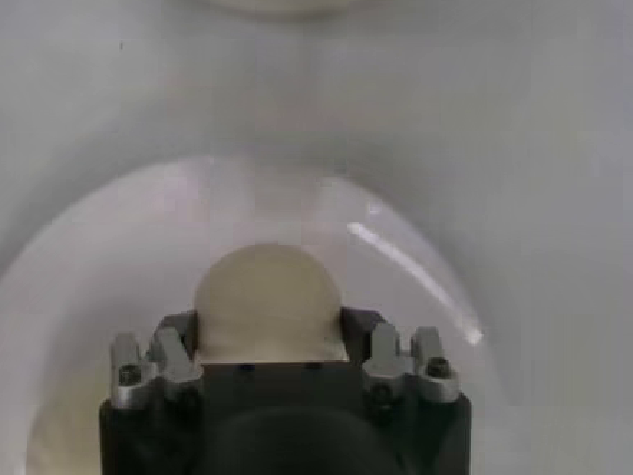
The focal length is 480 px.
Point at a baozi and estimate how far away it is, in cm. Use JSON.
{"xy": [269, 300], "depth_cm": 23.1}
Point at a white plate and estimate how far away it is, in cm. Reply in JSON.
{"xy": [85, 293], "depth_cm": 31.9}
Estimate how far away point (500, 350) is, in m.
0.346
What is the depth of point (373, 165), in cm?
35.6
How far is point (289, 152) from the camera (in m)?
0.353
